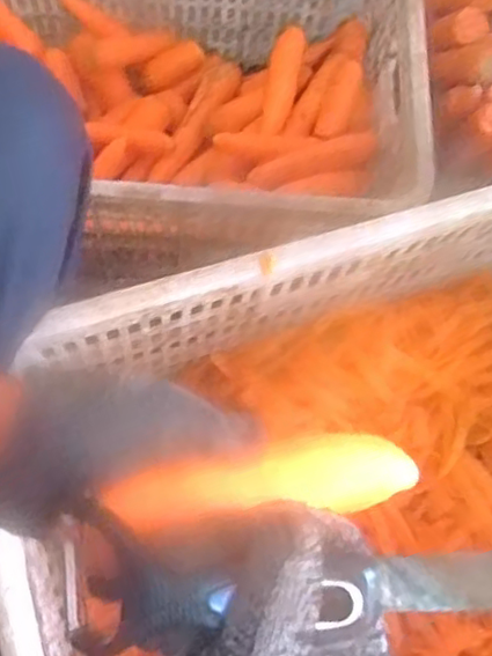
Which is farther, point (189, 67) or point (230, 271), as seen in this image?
point (189, 67)

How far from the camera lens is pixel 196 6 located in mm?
856

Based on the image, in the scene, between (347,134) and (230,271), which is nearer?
(230,271)

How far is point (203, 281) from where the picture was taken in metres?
0.547

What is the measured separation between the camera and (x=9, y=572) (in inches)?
18.96

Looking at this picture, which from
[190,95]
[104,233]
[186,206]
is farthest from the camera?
[190,95]

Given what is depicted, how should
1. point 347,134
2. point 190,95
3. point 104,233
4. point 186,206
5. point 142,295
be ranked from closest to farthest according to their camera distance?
point 142,295 < point 186,206 < point 104,233 < point 347,134 < point 190,95

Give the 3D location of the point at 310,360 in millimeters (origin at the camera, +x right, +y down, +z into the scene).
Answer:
(66, 32, 753)

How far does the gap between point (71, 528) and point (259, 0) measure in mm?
730

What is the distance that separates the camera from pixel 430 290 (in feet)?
2.658

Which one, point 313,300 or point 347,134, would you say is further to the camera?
point 347,134

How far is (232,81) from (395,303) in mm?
340

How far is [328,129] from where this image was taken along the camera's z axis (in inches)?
30.84

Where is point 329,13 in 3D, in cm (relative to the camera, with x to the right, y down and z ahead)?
(10.2, -38.5, 86.4)

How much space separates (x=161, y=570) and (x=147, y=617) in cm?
1.9

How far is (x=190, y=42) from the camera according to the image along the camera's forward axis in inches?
34.79

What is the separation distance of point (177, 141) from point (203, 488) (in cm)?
58.5

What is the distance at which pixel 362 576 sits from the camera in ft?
0.896

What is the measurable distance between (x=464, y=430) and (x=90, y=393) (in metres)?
0.547

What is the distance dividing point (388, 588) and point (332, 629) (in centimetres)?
2.6

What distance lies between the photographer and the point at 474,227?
2.096 ft

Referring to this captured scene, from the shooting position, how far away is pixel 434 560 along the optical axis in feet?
0.931

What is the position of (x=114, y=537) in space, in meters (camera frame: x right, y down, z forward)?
(-0.053, 0.083, 0.291)
